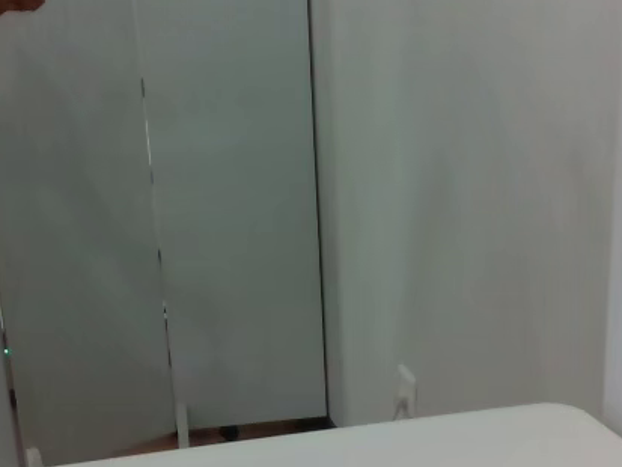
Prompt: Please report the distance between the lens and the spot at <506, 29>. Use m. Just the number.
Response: 1.117

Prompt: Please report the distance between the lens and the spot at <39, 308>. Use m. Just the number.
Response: 1.998

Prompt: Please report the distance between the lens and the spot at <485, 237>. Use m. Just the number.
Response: 1.222

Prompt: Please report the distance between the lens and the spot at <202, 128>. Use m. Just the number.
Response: 1.969

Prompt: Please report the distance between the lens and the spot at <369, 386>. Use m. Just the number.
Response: 1.806

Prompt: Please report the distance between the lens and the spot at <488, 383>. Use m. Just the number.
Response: 1.262

